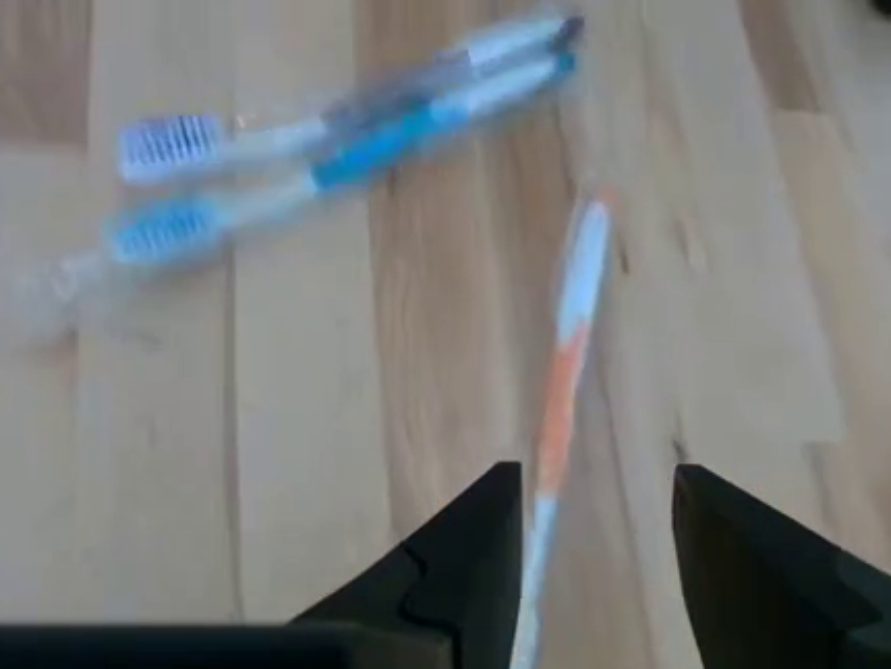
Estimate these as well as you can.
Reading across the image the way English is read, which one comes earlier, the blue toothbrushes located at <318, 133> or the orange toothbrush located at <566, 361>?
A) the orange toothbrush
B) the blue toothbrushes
B
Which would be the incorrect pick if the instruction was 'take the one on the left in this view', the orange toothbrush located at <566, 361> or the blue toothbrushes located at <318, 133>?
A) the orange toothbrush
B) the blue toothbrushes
A
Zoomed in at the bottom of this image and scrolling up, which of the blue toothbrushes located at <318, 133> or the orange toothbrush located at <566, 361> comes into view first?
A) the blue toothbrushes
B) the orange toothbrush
B
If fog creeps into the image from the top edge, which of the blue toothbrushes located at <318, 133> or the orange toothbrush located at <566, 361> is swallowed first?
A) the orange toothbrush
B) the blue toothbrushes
B
